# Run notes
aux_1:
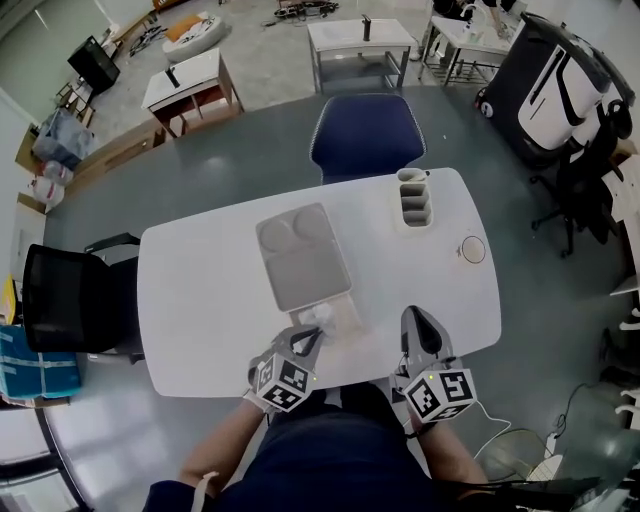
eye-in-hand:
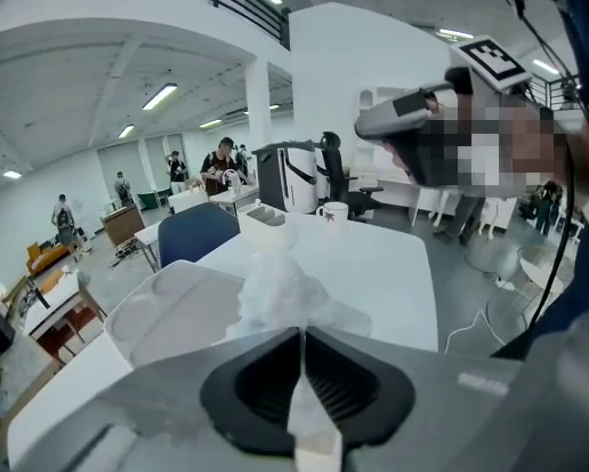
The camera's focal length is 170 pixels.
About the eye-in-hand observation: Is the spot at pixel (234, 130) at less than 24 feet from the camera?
yes
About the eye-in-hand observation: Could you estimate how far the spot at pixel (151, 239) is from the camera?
~4.0 feet
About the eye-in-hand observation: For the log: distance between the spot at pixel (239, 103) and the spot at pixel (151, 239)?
~14.9 feet
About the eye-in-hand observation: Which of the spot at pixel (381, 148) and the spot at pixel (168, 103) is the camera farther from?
the spot at pixel (168, 103)
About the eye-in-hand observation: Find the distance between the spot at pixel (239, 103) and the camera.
~12.9 feet
